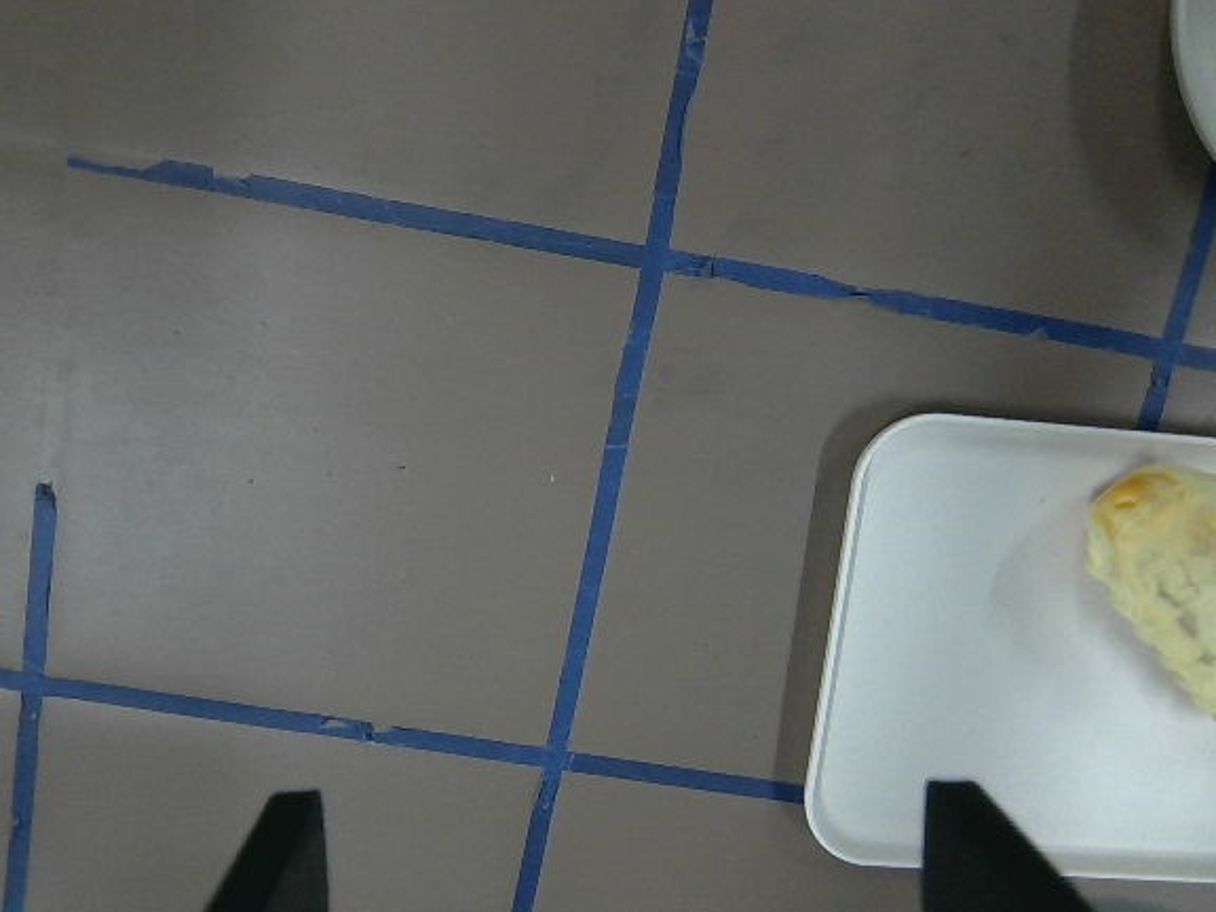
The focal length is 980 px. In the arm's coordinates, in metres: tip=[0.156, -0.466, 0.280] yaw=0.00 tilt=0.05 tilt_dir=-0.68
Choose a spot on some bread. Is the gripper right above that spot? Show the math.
Bread: at (1153, 524)
Where the gripper would land: (550, 493)
Offset right in the picture ≈ 0.255 m
Offset up in the picture ≈ -0.014 m
Picture right, in the arm's axes = (cos(yaw), sin(yaw)) = (cos(0.00), sin(0.00)) = (1.000, 0.000)
Picture up, in the arm's axes = (-sin(yaw), cos(yaw)) = (0.000, 1.000)
Move = offset right × picture right + offset up × picture up = 0.255 × (1.000, 0.000) + (-0.014) × (0.000, 1.000) = (0.255, -0.014) m
Goal = tip + move = (0.156, -0.466) + (0.255, -0.014) = (0.411, -0.480) m
Length of the move = √(0.255² + (-0.014)²) = 0.255 m
Lined up (within 0.02 m)? 0.255 ≥ 0.02, so no
